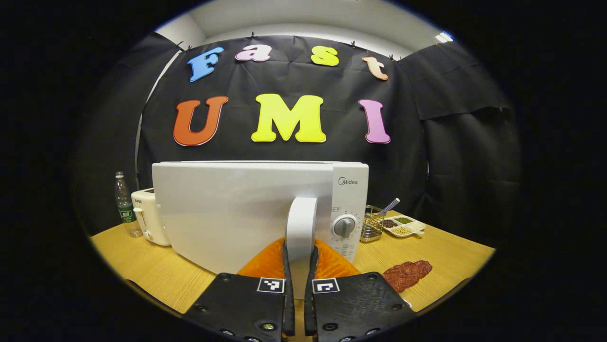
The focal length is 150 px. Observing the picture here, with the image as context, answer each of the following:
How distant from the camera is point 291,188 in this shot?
0.439ft

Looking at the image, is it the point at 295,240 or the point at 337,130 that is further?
the point at 337,130

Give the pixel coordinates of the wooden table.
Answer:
(142, 270)

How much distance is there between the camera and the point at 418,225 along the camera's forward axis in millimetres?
372

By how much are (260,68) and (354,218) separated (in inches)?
36.27

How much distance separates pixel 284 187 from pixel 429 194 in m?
1.06

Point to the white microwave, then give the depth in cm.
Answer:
[350,199], 22.4 cm

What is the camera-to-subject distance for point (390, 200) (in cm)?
75.9

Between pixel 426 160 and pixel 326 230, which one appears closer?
pixel 326 230

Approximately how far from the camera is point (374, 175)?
0.74m

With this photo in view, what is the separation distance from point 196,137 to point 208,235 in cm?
65.4

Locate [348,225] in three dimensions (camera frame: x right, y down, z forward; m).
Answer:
(0.075, 0.094, 0.219)

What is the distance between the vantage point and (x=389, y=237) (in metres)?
0.36

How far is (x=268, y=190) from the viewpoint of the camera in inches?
5.28

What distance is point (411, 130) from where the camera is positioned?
0.78m

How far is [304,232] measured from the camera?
0.11 metres

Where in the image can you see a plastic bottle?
(123, 204)

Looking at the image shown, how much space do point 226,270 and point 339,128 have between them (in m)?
0.76

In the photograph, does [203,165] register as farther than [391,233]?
No

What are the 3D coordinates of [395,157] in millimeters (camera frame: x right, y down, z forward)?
(550, -107, 761)

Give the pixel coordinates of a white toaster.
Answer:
[147,216]

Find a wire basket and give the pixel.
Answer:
(372, 223)
